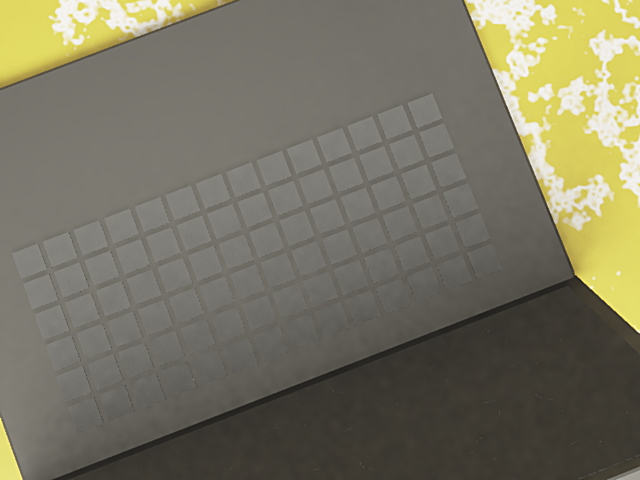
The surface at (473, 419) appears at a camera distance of 62.4 centimeters.
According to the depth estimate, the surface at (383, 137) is 74.7 centimeters from the camera.
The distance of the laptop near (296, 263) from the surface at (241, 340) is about 5.5 centimeters.
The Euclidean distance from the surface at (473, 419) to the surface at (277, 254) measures 17.2 centimeters.
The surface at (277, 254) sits 74.0 centimeters from the camera.
